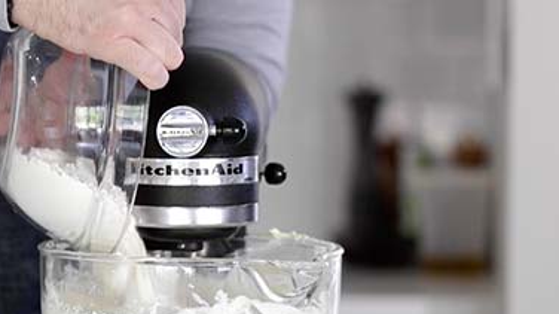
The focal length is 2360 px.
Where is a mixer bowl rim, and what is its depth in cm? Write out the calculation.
Pixel: (119, 258)
Edges: (45, 255), (342, 252)
Apparent size = sqrt((342 - 45)**2 + (255 - 252)**2) = 297 px
Real size ~ 21.5 cm
Distance from the camera = focal length * real size / apparent size = 2360 * 21.5 / 297 = 170.8 cm
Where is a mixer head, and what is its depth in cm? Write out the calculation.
Pixel: (202, 155)
Edges: (179, 253), (226, 54)
Apparent size = sqrt((226 - 179)**2 + (253 - 54)**2) = 204 px
Real size ~ 14.9 cm
Distance from the camera = focal length * real size / apparent size = 2360 * 14.9 / 204 = 172.4 cm
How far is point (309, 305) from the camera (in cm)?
168.6
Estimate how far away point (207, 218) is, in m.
1.723
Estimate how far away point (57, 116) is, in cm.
168.6
